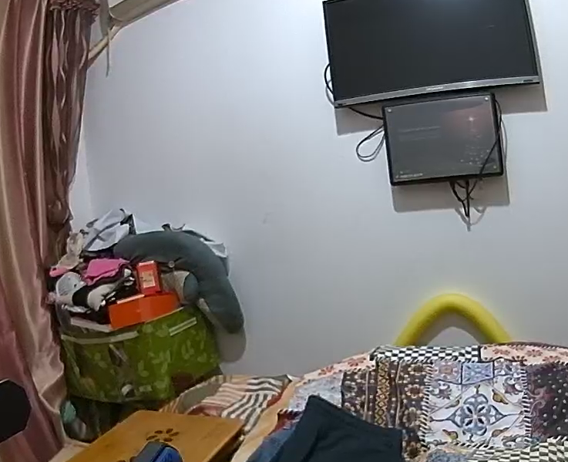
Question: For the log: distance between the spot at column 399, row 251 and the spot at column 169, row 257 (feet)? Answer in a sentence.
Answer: The 3D distance between the spot at column 399, row 251 and the spot at column 169, row 257 comes to 2.9 ft.

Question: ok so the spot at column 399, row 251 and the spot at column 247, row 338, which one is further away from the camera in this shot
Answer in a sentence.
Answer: Comparing the spot at column 399, row 251 with the spot at column 247, row 338, the object at greater depth is the spot at column 247, row 338.

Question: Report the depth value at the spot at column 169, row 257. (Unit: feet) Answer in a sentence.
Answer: Along the camera's viewing axis, the spot at column 169, row 257 is 6.1 ft out.

